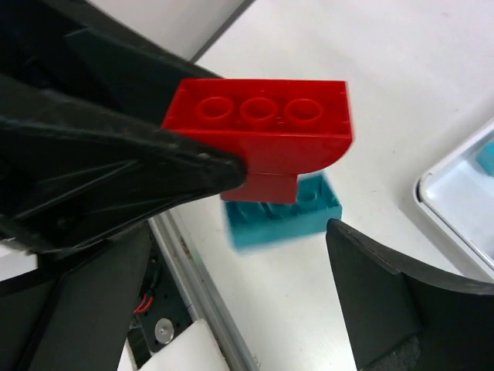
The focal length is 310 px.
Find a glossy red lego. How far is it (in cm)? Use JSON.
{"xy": [289, 127], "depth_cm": 10.3}
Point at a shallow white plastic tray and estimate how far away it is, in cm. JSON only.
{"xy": [455, 192], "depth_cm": 27.0}
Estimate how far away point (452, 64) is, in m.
0.305
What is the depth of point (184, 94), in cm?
11.6
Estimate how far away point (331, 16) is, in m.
0.390
